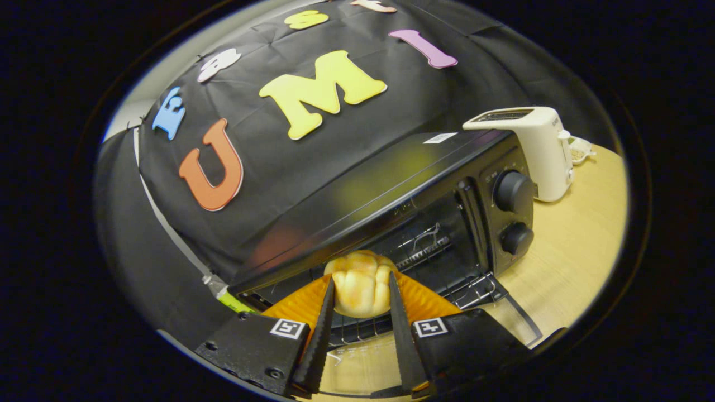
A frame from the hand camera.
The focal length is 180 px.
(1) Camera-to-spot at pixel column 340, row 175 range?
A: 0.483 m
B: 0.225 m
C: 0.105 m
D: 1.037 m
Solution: A
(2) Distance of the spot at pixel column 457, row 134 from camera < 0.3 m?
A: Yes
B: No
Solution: A
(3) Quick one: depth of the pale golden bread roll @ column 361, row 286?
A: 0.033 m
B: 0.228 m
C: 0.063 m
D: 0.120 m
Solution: D
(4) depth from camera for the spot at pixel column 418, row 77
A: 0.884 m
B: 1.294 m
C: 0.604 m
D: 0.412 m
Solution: D
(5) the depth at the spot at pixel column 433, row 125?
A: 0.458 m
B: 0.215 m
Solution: A
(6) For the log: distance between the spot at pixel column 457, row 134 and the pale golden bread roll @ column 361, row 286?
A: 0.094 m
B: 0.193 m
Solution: B
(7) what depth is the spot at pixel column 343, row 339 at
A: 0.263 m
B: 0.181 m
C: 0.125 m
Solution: B
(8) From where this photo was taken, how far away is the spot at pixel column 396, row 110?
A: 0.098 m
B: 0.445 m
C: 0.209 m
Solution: B
